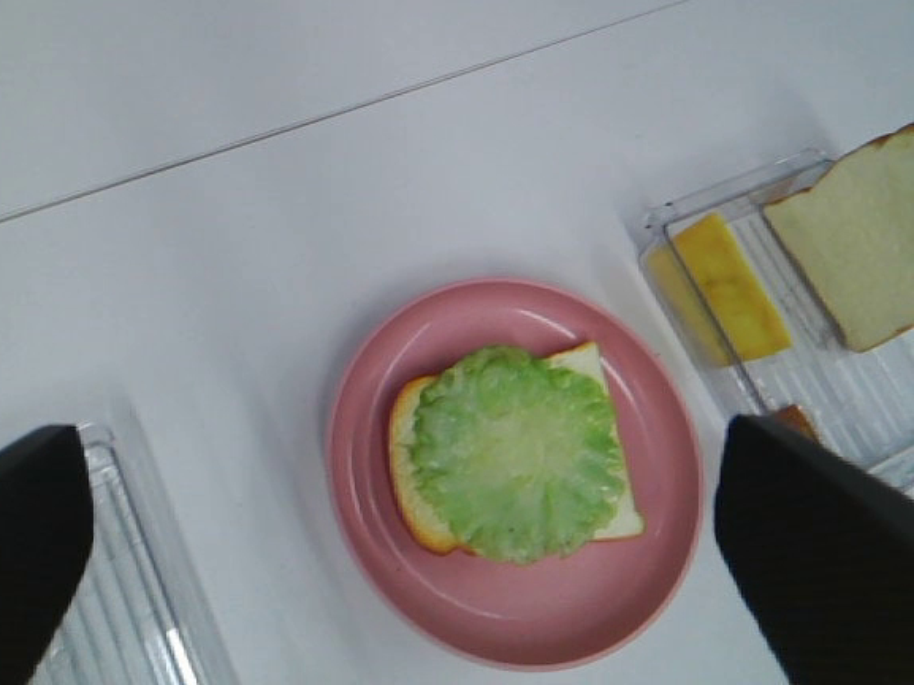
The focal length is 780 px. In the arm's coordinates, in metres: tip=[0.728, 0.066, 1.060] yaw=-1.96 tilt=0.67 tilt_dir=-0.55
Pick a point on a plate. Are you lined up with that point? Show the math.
Plate: pixel (553, 612)
Where the gripper would land if lowered straight down: (312, 501)
Error right in the picture: about 0.130 m
Error up in the picture: about -0.056 m
Picture right, in the arm's axes = (cos(yaw), sin(yaw)) = (cos(-1.96), sin(-1.96)) = (-0.379, -0.925)
Picture up, in the arm's axes = (-sin(yaw), cos(yaw)) = (0.925, -0.379)
Move = error right * picture right + error up * picture up = 0.130 * (-0.379, -0.925) + (-0.056) * (0.925, -0.379) = (-0.101, -0.099) m
Goal = tip + move = (0.728, 0.066) + (-0.101, -0.099) = (0.627, -0.033) m
Distance to move = sqrt((-0.101)^2 + (-0.099)^2) = 0.141 m
Lined up (within 0.02 m)? 0.141 >= 0.02, so no
